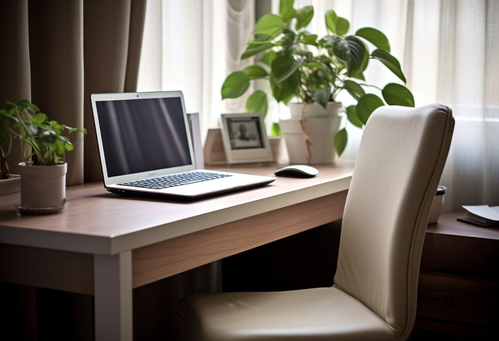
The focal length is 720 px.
(1) camera to the white computer mouse distance pls
(A) 1.70 meters
(B) 1.01 meters
Solution: A
(2) From the white computer mouse at [297, 171], how far is the laptop at [154, 148]?
(A) 1.12 meters
(B) 0.34 meters
(C) 2.01 meters
(D) 0.62 meters
Solution: B
(3) Report the point-to-point distance between the spot at [444, 92] and the spot at [140, 124].
(A) 0.44 meters
(B) 0.92 meters
Solution: B
(4) Looking at this photo, what's the depth of the spot at [444, 92]?
(A) 2.03 meters
(B) 0.99 meters
Solution: A
(5) i need the depth for the laptop screen
(A) 1.03 meters
(B) 1.57 meters
Solution: B
(6) Judging by depth only, is the potted plant at [41, 158] nearer to the viewer than the tall white pot at [315, 129]?
(A) No
(B) Yes
Solution: B
(7) What is the depth value of the laptop?
(A) 0.87 meters
(B) 1.60 meters
Solution: B
